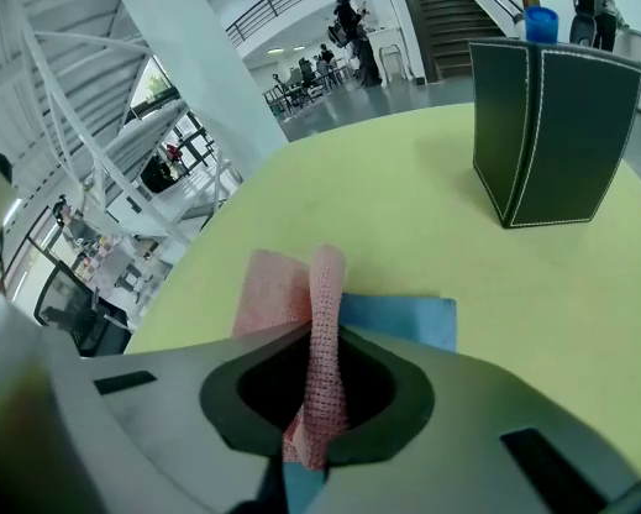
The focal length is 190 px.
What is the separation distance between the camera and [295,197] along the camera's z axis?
0.242m

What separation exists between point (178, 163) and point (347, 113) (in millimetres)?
4971

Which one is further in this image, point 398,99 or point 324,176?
point 398,99

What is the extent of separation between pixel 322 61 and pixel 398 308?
219.26 inches

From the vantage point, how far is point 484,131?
9.6 centimetres

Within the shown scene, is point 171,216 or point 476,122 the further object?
point 171,216

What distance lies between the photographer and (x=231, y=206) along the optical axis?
1.065 feet

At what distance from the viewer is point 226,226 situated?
28.3 centimetres

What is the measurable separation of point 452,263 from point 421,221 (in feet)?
0.144

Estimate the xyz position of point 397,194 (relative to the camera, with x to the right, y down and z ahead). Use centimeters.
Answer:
(7.4, -5.9, 16.6)

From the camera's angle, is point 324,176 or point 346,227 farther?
point 324,176

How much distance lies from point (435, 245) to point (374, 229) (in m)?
0.052

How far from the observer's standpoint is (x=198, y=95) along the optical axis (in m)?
0.527

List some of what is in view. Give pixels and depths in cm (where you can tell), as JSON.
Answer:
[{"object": "blue notebook", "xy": [410, 320], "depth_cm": 9.5}, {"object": "pink cloth", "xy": [278, 293]}, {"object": "black pen holder", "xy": [550, 132]}]

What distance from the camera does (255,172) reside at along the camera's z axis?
15.26 inches

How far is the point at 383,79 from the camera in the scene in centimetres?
176.9

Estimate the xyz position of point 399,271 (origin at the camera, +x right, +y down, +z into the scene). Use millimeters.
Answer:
(55, 11, 126)

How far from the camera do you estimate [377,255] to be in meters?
0.141
